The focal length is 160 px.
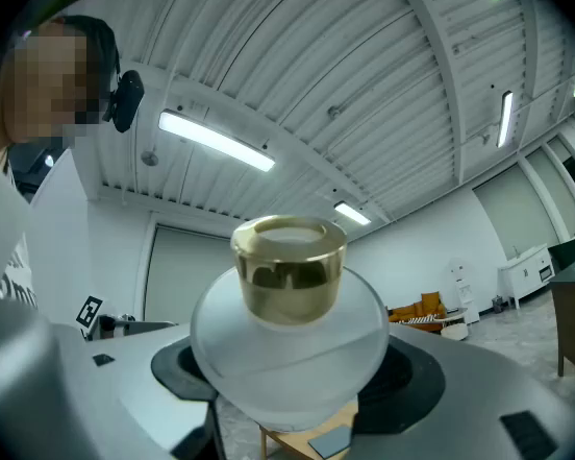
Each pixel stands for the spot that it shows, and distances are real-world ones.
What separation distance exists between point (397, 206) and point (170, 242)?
4768 millimetres

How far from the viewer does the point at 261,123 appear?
1474 mm

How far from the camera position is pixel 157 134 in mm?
1363

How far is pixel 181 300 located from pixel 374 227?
14.869 feet

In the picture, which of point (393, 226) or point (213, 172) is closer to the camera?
point (213, 172)

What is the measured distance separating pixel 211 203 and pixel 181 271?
1259mm

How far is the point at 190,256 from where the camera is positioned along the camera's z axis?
2459 mm

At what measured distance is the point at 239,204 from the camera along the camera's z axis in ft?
9.06

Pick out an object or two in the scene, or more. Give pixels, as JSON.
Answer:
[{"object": "shiny gold cap", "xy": [289, 267]}]

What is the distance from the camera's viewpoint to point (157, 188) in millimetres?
2060

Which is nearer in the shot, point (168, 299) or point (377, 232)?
point (168, 299)

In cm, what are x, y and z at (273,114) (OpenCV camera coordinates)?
(-15.3, -124.9, 149.7)

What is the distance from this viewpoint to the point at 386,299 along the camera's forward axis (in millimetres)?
3350

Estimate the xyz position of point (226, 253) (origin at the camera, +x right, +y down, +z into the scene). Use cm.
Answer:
(-118.3, 45.7, 291.8)

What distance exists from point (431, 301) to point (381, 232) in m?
2.12

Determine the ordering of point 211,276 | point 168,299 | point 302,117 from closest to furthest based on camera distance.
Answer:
point 302,117 → point 168,299 → point 211,276

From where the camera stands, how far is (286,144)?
1.69m

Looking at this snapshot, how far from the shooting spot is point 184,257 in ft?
7.85
